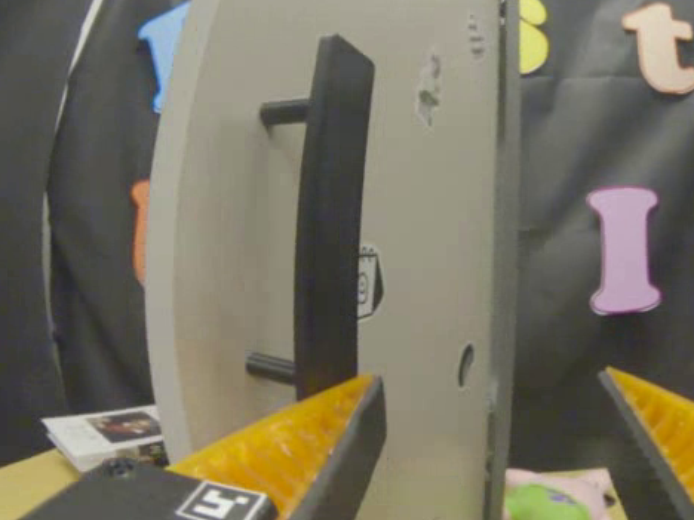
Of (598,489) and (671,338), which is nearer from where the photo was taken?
(598,489)

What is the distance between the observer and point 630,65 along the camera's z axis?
837 mm

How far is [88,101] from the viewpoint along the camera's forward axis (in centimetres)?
103.8

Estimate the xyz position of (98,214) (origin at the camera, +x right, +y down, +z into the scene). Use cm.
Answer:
(-61.0, -9.5, 103.2)

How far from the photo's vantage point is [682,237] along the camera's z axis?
0.834 meters

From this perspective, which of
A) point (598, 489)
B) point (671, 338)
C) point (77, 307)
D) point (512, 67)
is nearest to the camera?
point (512, 67)

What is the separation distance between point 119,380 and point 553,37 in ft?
4.569

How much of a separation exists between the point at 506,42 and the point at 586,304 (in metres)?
0.680

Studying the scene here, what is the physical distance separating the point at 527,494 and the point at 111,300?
0.957 metres

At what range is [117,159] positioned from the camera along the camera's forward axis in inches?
40.80

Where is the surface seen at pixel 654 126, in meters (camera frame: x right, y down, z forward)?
(0.655, -0.321, 0.836)

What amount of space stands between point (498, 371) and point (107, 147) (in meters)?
1.039

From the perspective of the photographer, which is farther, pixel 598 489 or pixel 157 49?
pixel 157 49

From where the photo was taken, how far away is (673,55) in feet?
2.630

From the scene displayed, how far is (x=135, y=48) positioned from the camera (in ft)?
3.455

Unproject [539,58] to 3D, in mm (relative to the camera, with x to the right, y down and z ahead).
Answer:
(403, -503, 890)

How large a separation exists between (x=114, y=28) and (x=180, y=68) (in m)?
1.248

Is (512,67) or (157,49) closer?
(512,67)

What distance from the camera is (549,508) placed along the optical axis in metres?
0.550

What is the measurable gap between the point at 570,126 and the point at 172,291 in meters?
0.954

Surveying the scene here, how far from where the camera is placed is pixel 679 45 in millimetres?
798

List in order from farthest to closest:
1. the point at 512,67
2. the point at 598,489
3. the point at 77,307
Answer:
1. the point at 77,307
2. the point at 598,489
3. the point at 512,67

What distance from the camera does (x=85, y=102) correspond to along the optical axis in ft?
3.404
